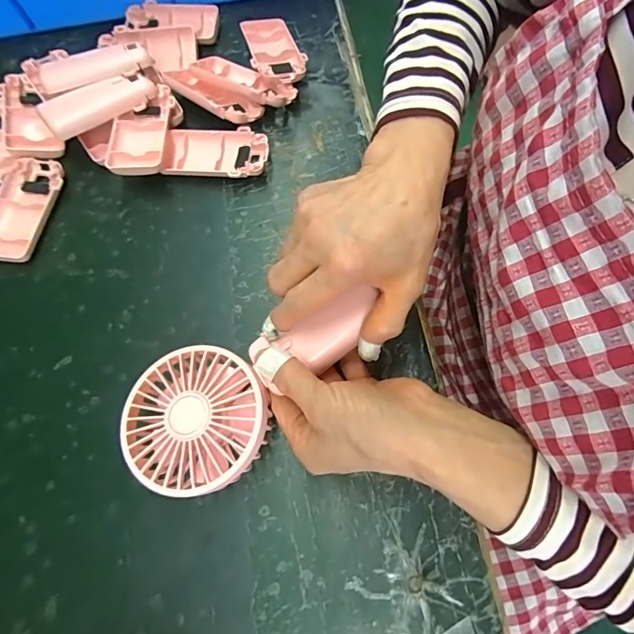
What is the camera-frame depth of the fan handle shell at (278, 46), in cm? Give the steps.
Opposite edges: (240, 22), (303, 76)
Real size across the line of sight ~ 8.3 cm
Size in pixels = sqrt((303 - 240)**2 + (76 - 22)**2) = 83 px
Focal length ~ 430 px
Depth = focal length * real size / size in pixels = 430 * 8.3 / 83 = 43.0 cm
